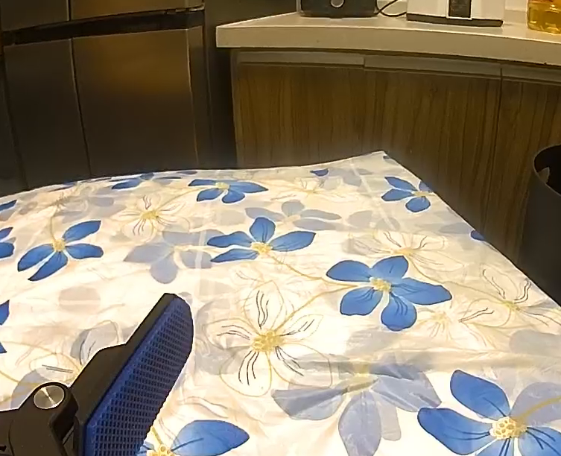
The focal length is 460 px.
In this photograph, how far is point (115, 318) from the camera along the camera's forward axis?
34.8 centimetres

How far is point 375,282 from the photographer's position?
38.0 centimetres

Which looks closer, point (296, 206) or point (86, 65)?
point (296, 206)

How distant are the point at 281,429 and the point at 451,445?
3.94 inches

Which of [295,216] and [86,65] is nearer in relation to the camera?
[295,216]

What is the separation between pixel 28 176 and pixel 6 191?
13.9cm

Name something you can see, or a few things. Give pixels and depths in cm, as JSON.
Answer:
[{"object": "flower-printed cushion", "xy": [235, 342], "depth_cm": 32.6}]

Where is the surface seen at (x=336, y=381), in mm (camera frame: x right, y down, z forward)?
(33, 101, 289)

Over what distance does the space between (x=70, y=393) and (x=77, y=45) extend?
1.13 meters

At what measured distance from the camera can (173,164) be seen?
41.52 inches

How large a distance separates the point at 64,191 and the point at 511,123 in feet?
2.78

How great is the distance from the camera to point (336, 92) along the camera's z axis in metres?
0.97

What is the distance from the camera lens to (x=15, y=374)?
11.17 inches

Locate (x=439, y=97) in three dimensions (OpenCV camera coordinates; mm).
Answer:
(328, -273, 893)

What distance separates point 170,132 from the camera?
101.3cm

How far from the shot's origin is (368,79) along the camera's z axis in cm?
92.9

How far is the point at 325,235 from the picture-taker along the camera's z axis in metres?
0.45

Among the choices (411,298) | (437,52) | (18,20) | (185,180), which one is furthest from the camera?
(18,20)
